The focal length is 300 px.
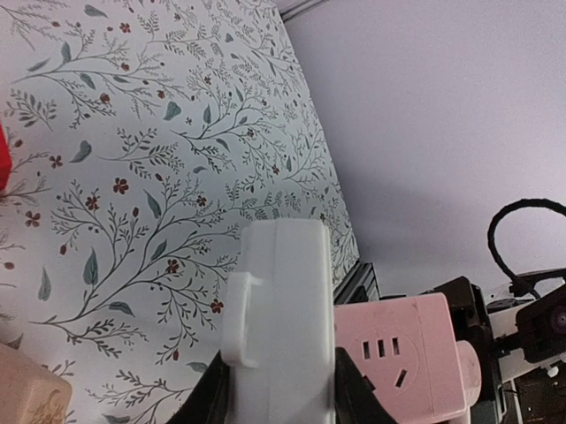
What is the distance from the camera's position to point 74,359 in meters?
0.18

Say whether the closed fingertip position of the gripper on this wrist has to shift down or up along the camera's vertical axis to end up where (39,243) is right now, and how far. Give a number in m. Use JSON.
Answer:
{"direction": "up", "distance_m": 0.025}

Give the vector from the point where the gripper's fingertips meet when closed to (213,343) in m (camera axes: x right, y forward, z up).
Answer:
(-0.075, 0.216, -0.098)

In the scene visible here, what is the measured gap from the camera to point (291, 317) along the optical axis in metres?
0.08

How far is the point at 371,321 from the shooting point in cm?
11.9

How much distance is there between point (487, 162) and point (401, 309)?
2.094 feet

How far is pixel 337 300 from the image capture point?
582mm

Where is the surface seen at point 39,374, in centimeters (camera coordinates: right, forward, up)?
(-13.5, 11.3, -9.3)

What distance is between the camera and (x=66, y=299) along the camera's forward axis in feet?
0.63

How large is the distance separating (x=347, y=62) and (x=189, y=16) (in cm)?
44.8

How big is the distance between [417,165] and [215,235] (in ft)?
1.74

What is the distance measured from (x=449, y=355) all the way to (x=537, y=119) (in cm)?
69.1

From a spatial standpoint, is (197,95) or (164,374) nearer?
(164,374)

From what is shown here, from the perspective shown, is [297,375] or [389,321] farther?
[389,321]

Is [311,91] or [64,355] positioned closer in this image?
[64,355]

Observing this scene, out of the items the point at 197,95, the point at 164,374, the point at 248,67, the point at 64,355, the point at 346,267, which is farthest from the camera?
the point at 346,267

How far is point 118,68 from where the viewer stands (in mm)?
275

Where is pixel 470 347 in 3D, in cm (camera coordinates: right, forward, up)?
(9.1, 11.5, -6.7)

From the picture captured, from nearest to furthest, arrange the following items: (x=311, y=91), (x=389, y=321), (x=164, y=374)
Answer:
(x=389, y=321), (x=164, y=374), (x=311, y=91)

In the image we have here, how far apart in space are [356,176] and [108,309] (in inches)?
25.63

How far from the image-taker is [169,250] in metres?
0.29

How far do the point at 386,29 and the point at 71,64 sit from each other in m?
0.69

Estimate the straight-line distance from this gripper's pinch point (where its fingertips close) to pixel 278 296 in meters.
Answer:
0.03

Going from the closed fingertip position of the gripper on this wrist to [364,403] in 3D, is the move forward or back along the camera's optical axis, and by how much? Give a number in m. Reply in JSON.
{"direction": "back", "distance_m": 0.031}

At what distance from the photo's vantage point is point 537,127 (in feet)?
1.62

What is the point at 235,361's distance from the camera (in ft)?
0.24

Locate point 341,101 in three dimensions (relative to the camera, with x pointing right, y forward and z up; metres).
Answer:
(0.158, 0.731, 0.274)
